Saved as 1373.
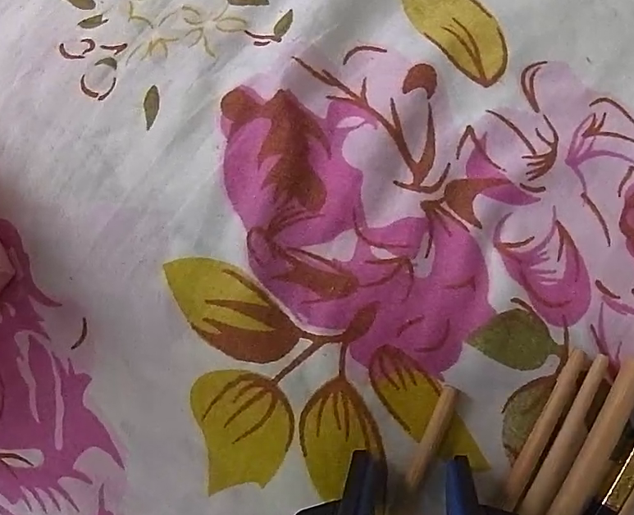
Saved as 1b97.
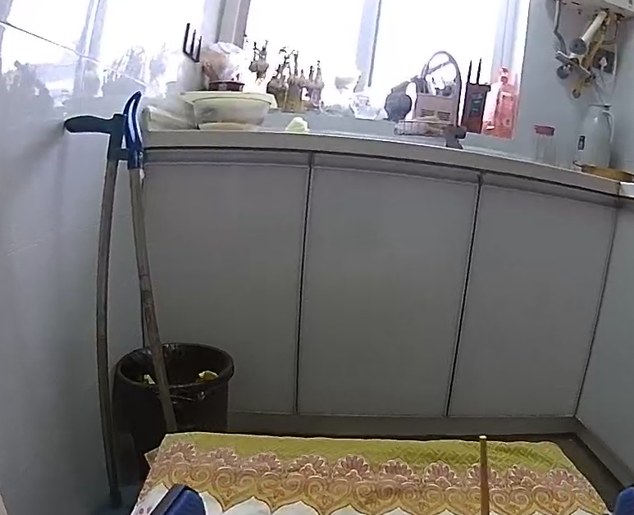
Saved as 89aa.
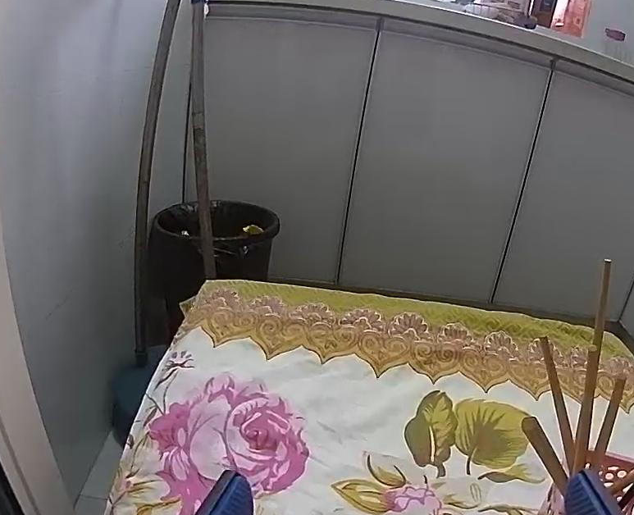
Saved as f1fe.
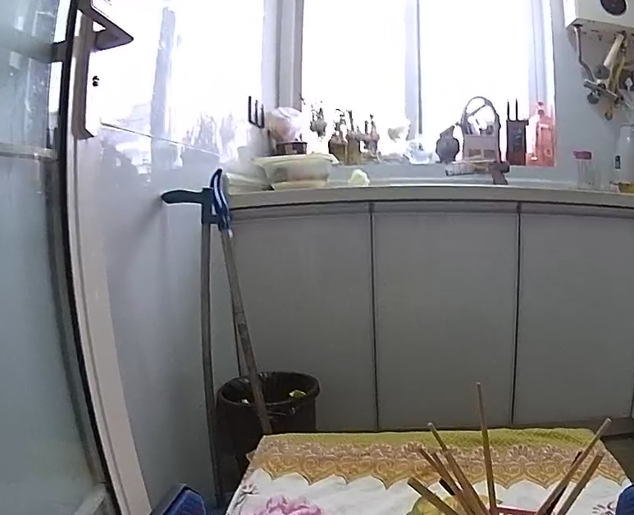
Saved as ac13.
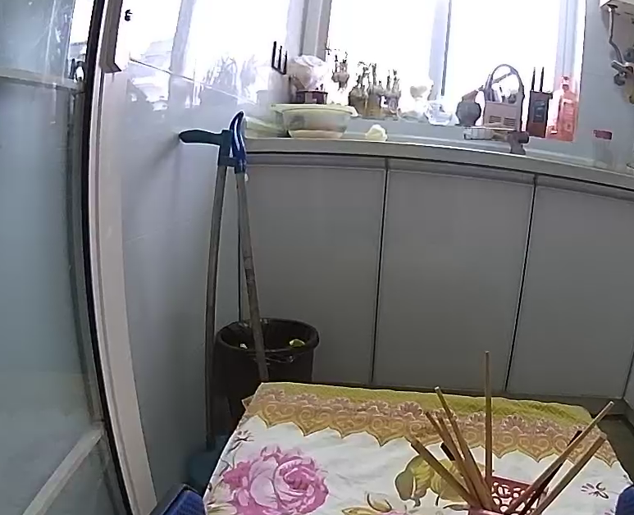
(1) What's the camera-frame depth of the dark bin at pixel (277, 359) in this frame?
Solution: 1127 millimetres.
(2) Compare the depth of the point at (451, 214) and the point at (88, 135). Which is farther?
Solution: The point at (451, 214).
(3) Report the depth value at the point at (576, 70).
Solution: 1684 millimetres.
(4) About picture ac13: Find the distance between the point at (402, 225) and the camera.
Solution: 1339 millimetres.
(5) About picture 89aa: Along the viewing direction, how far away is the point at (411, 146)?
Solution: 1110 millimetres.
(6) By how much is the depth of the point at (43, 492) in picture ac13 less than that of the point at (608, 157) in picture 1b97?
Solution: 1183 millimetres.
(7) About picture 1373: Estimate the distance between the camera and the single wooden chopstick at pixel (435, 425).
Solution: 116 millimetres.
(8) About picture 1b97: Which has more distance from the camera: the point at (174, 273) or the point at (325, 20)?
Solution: The point at (325, 20).
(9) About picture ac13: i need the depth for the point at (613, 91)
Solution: 1646 millimetres.
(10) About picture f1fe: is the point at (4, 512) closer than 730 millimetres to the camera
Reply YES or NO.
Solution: YES.
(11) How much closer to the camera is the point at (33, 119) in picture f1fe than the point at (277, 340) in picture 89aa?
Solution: 124 millimetres.
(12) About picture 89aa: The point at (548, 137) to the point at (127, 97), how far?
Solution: 894 millimetres.
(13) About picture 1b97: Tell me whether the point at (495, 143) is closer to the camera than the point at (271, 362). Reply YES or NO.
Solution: NO.
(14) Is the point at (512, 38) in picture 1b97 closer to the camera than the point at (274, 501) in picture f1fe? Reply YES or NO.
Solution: NO.
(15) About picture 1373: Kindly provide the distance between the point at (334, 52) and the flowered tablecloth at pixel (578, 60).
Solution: 71 millimetres.
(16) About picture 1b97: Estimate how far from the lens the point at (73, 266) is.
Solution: 805 millimetres.
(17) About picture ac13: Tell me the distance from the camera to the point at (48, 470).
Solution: 412 millimetres.
